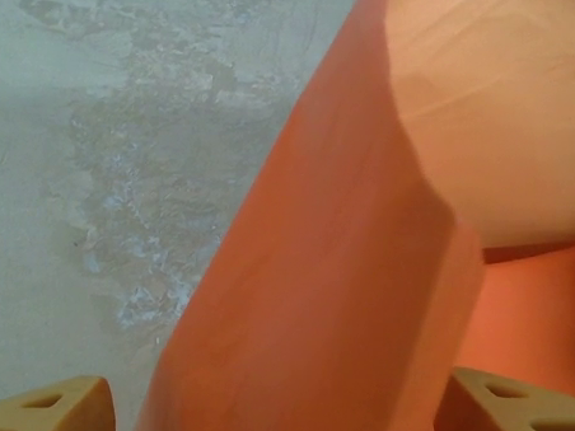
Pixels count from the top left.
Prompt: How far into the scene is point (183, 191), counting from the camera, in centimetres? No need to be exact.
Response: Estimated at 29 cm.

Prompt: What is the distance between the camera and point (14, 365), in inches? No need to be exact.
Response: 8 in or so.

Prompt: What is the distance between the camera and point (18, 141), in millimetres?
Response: Roughly 268 mm from the viewpoint.

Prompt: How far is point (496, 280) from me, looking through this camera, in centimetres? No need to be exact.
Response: Depth: 13 cm.

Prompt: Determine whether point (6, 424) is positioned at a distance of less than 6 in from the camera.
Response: yes

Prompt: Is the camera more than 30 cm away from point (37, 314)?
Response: no

